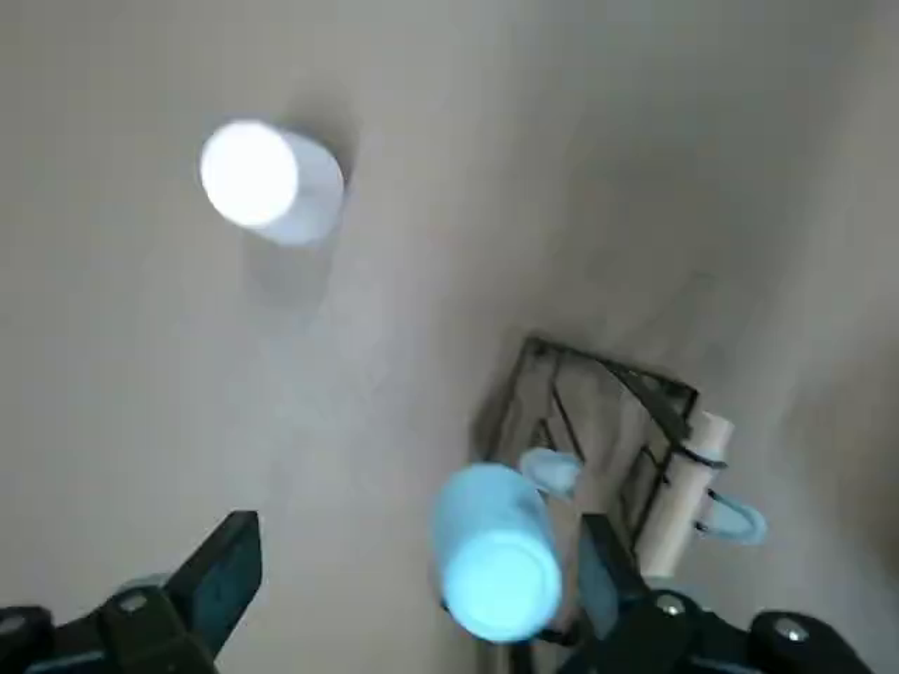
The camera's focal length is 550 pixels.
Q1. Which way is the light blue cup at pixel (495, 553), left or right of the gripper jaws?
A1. right

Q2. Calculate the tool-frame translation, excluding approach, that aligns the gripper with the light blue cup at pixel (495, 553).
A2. 0.023 m right and 0.026 m down

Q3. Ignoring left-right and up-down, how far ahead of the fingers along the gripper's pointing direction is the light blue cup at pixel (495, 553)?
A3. 0.029 m

